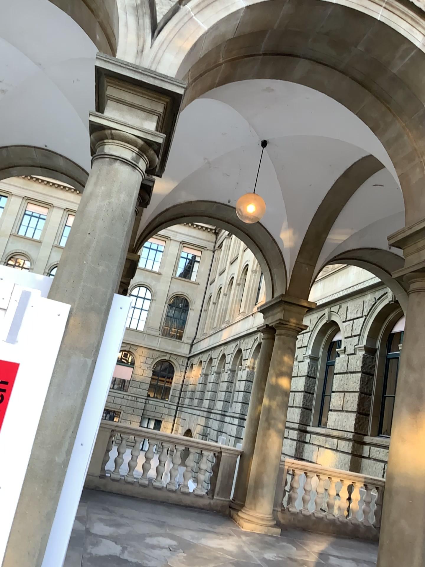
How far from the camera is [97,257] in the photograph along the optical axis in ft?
9.77

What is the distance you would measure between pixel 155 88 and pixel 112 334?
1688mm

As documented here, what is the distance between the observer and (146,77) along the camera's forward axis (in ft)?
10.3

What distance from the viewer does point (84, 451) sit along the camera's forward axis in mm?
3152

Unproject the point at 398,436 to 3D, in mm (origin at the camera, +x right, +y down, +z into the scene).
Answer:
(1552, 1320, 3916)

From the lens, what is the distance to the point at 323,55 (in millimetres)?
4445

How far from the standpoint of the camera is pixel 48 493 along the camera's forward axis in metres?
2.69

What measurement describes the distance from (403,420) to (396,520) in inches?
31.8

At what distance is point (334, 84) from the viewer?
15.4 ft

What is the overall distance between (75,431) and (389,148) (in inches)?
157

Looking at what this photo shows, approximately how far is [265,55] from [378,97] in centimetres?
116

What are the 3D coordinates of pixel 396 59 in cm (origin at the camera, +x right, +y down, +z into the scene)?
(161, -190, 411)

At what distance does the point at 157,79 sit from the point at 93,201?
0.93 metres

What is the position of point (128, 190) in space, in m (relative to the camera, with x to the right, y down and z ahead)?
(-0.55, -0.57, 3.10)

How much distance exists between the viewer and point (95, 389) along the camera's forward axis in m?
2.96

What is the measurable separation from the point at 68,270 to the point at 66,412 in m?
0.85

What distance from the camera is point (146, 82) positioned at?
3.14 metres

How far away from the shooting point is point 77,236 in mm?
2982
